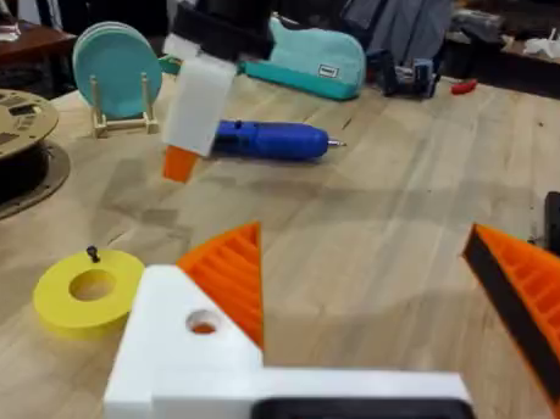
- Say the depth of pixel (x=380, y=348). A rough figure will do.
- 35 centimetres
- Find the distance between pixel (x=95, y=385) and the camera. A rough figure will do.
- 30 centimetres
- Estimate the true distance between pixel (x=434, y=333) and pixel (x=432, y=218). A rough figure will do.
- 17 centimetres
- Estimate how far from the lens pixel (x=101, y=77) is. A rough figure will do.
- 60 centimetres
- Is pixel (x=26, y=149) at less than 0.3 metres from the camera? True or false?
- false
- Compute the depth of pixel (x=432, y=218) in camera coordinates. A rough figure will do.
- 50 centimetres
